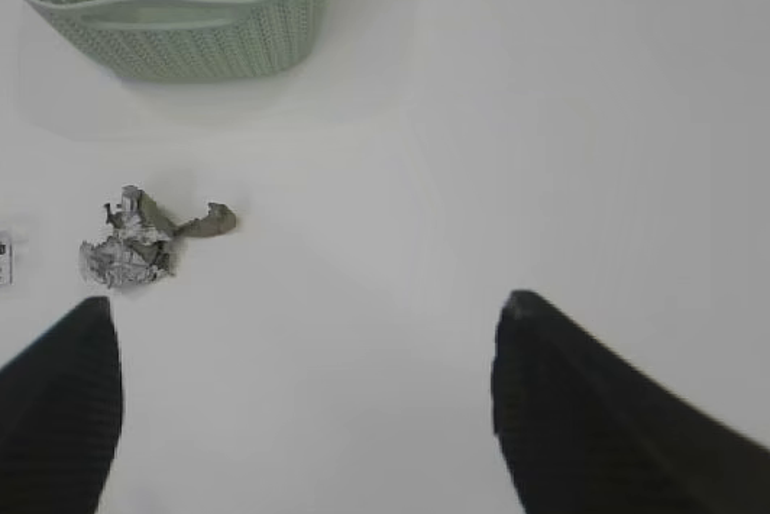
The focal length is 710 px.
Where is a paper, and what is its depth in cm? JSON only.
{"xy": [135, 257], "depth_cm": 35.2}
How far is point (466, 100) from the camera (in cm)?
37.5
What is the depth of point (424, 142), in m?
0.37
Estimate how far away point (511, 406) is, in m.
0.11
